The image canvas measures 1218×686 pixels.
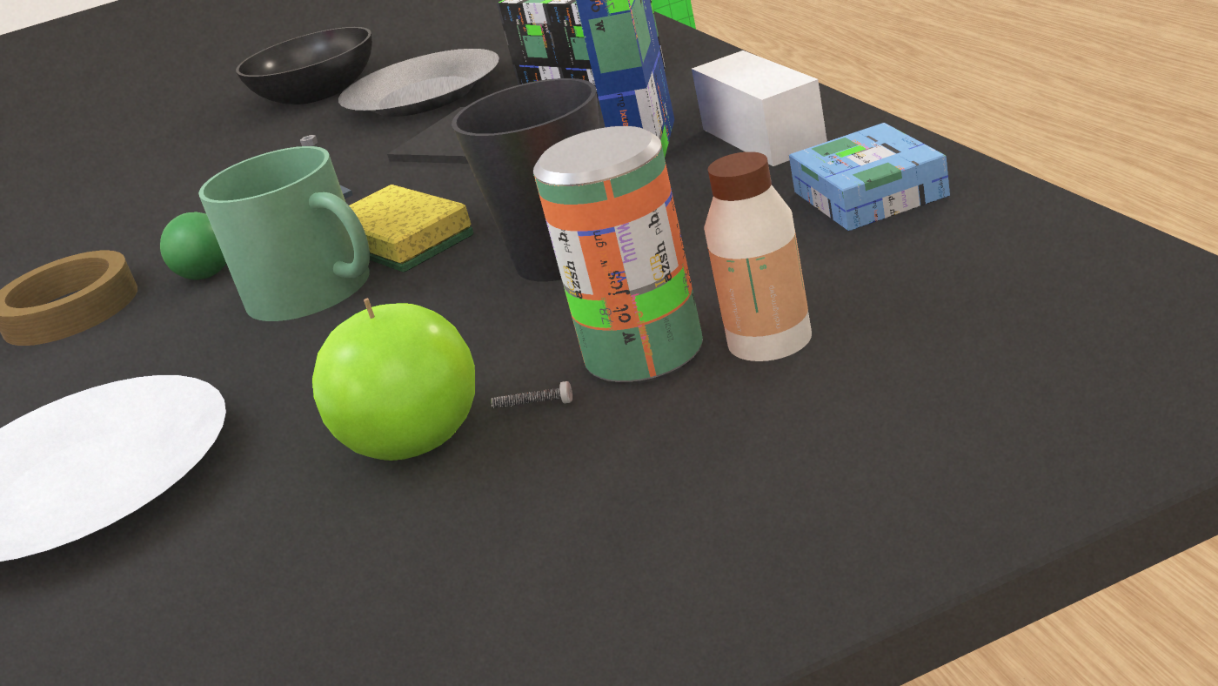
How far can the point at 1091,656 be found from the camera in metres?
1.36

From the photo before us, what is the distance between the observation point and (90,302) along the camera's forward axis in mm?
903

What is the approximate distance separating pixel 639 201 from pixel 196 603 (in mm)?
282

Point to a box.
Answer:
(869, 176)

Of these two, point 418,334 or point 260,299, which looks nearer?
point 418,334

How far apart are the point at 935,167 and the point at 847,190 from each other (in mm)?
59

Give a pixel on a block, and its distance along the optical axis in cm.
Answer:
(759, 105), 87.1 cm

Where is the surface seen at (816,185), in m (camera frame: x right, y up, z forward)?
(0.130, 0.098, 0.799)

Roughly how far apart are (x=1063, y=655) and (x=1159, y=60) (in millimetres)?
1802

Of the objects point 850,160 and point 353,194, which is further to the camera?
point 353,194

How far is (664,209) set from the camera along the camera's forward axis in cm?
63.8

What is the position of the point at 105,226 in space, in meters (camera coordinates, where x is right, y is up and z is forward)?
(-0.432, 0.100, 1.097)

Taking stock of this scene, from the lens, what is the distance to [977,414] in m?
0.58

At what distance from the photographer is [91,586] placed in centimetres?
62.2

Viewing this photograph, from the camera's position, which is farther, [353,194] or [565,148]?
[353,194]

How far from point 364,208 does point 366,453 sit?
328 millimetres

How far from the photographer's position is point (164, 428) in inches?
28.96

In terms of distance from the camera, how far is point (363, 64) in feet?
4.23

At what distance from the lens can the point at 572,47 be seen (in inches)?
43.65
